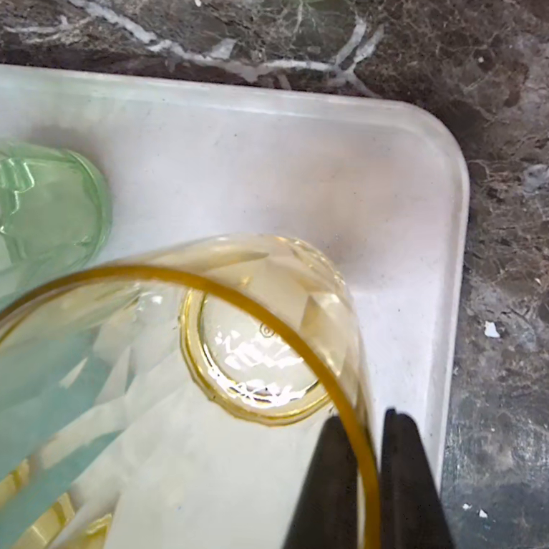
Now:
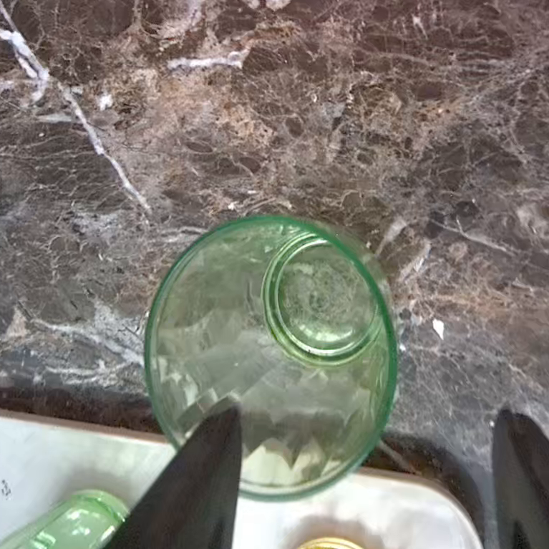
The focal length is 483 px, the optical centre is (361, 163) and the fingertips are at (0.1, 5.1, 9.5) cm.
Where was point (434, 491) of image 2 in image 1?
[417, 112]
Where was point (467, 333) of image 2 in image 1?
out of view
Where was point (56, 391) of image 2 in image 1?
[15, 52]
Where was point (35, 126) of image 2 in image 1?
out of view
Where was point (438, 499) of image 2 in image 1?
[421, 119]
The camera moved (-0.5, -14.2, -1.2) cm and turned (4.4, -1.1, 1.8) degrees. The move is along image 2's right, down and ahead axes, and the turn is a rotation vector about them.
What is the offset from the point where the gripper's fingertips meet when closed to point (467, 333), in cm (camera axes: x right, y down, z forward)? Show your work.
Match in image 1: out of view, so can't triangulate
Depth by eye ~ 23.0 cm
Right of the camera ~ 5.1 cm
Down from the camera ~ 7.6 cm
From the fingertips = (right, down, depth) - fingertips = (5.1, 7.6, 23.0) - (0.1, 5.1, 9.5) = (5.0, 2.5, 13.5) cm
Between the fingers? no
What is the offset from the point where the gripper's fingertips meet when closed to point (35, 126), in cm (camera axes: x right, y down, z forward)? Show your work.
Match in image 1: out of view, so can't triangulate
Depth by eye ~ 26.8 cm
Right of the camera ~ -18.1 cm
Down from the camera ~ -1.9 cm
From the fingertips = (right, down, depth) - fingertips = (-18.1, -1.9, 26.8) - (0.1, 5.1, 9.5) = (-18.2, -7.0, 17.3) cm
Between the fingers? no
